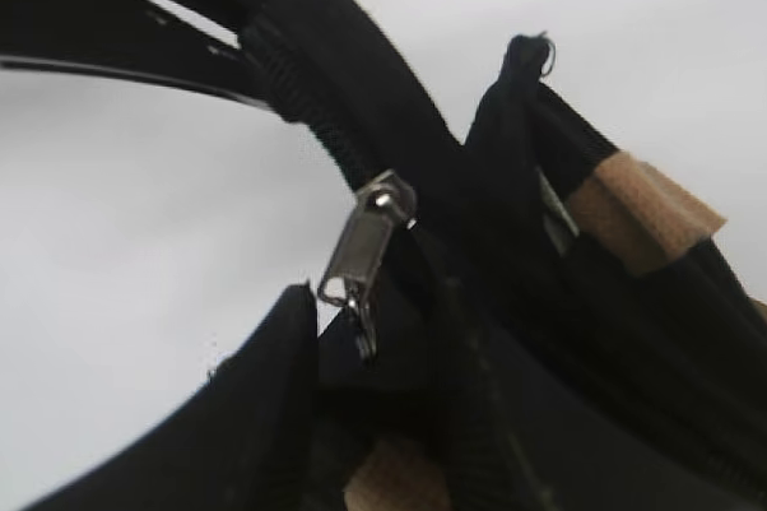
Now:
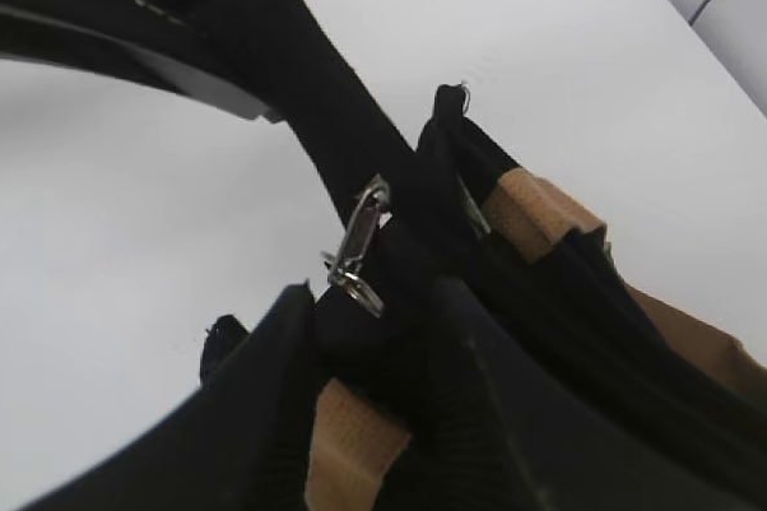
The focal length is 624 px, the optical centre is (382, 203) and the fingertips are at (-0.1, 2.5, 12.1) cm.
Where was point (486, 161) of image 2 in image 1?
[575, 144]
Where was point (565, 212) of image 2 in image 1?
[688, 214]
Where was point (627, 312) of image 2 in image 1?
[764, 340]
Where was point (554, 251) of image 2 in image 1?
[675, 268]
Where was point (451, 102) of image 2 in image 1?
[527, 61]
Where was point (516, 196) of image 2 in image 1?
[620, 193]
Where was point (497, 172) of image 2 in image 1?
[592, 158]
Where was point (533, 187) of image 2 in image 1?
[644, 182]
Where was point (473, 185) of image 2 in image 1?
[554, 173]
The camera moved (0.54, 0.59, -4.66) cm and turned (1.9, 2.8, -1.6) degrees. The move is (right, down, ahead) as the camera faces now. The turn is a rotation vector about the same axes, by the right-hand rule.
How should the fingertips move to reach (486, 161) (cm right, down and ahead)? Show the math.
Match in image 1: (575, 144)
Lens distortion: small
Without the rotation = (575, 144) rotated by (-1.9, -2.8, 1.6) degrees = (543, 170)
Shift in x = 543 - 486 = 57 px
Pixels from centre = 543 - 382 = 161 px
Depth = (focal length × move right - pixels from centre × move ahead) / shift = (624 × 0.54 - 161 × (-4.66)) / 57 = (336.96 - (-750.26)) / 57 = 1087.22 / 57 = 19.1 cm
Right of the camera = (x - centre x) × depth / focal length = (486 - 382) × 19.1 / 624 = 3.2 cm
Down from the camera = (y - centre y) × depth / focal length = (161 - 203) × 19.1 / 624 = -1.3 cm
Offset = (right, down, depth) - fingertips = (3.2, -1.3, 19.1) - (-0.1, 2.5, 12.1) = (3.3, -3.8, 7.0) cm
Between the fingers? no
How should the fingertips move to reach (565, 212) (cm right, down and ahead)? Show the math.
Match in image 1: (688, 214)
Lens distortion: small
Without the rotation = (688, 214) rotated by (-1.9, -2.8, 1.6) degrees = (651, 242)
Shift in x = 651 - 565 = 86 px
Pixels from centre = 651 - 382 = 269 px
Depth = (focal length × move right - pixels from centre × move ahead) / shift = (624 × 0.54 - 269 × (-4.66)) / 86 = (336.96 - (-1253.54)) / 86 = 1590.5 / 86 = 18.5 cm
Right of the camera = (x - centre x) × depth / focal length = (565 - 382) × 18.5 / 624 = 5.4 cm
Down from the camera = (y - centre y) × depth / focal length = (212 - 203) × 18.5 / 624 = 0.3 cm
Offset = (right, down, depth) - fingertips = (5.4, 0.3, 18.5) - (-0.1, 2.5, 12.1) = (5.5, -2.2, 6.4) cm
Between the fingers? no
